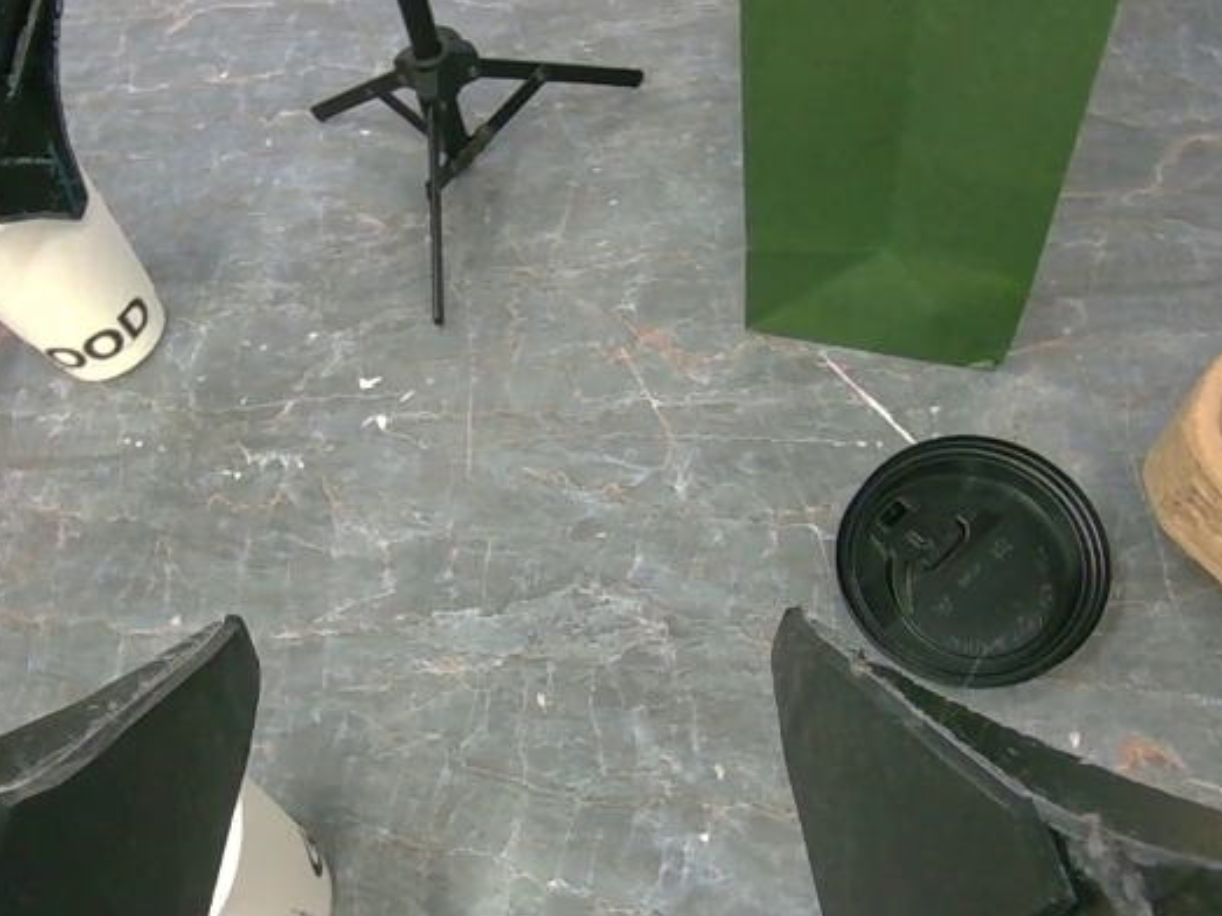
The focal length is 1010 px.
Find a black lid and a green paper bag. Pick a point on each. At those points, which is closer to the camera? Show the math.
Black lid: pixel (970, 533), depth ~ 37.3 cm
Green paper bag: pixel (917, 61), depth ~ 32.3 cm
Compare the depths: 32.3 < 37.3
Closer to the camera: green paper bag
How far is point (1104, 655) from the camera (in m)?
0.362
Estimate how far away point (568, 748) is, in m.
0.383
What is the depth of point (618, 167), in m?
0.523
